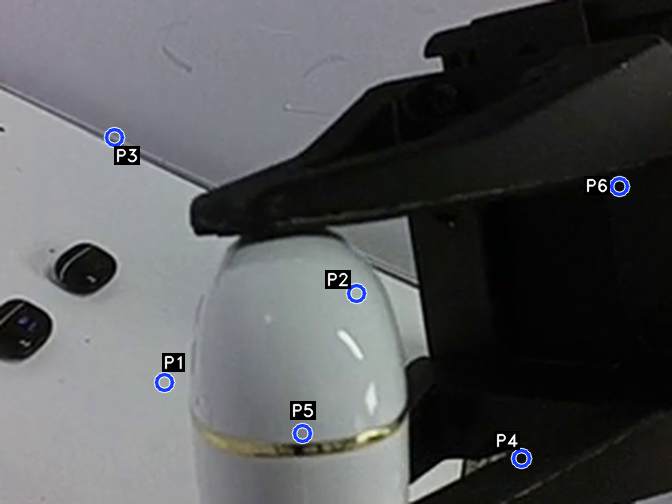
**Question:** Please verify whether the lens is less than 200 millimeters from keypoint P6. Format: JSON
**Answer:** {"result": true}

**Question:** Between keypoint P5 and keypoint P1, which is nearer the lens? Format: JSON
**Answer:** {"result": "keypoint P5"}

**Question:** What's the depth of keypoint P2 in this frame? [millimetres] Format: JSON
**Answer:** {"result_mm": 79}

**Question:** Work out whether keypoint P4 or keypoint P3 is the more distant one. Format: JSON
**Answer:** {"result": "keypoint P3"}

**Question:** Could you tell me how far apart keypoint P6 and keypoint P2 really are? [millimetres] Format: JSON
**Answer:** {"result_mm": 67}

